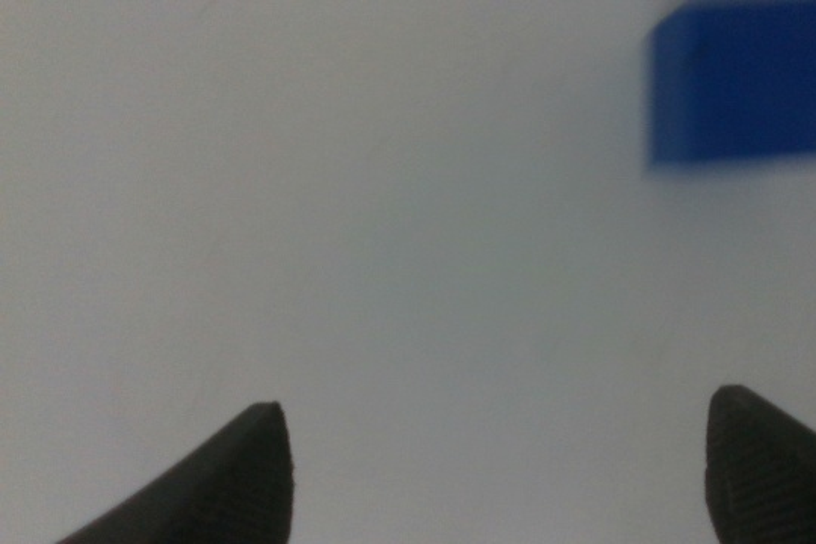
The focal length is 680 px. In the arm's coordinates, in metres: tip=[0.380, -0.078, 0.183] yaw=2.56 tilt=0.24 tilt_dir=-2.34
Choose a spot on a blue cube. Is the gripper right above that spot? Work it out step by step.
Blue cube: at (747, 53)
Where the gripper would land: (477, 299)
Error right in the picture ~ 0.085 m
Error up in the picture ~ 0.085 m
Picture right, in the arm's axes = (cos(yaw), sin(yaw)) = (cos(2.56), sin(2.56)) = (-0.836, 0.549)
Picture up, in the arm's axes = (-sin(yaw), cos(yaw)) = (-0.549, -0.836)
Move = error right * picture right + error up * picture up = 0.085 * (-0.836, 0.549) + 0.085 * (-0.549, -0.836) = (-0.118, -0.024) m
Goal = tip + move = (0.380, -0.078) + (-0.118, -0.024) = (0.262, -0.102) m
Length of the move = sqrt((-0.118)**2 + (-0.024)**2) = 0.120 m
Lined up (within 0.02 m)? 0.120 >= 0.02, so no
